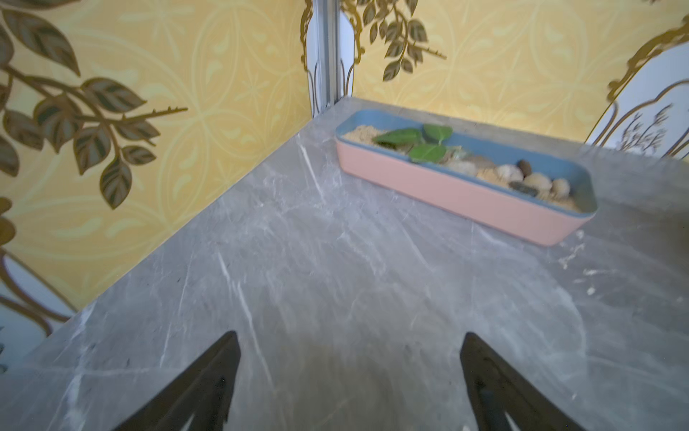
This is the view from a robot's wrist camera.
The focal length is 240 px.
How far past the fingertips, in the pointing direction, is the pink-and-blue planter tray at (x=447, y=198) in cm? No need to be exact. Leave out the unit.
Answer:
17
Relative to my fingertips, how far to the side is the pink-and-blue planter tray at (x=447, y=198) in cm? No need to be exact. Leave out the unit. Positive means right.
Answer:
+11
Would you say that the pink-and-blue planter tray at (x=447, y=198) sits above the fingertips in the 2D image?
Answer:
yes
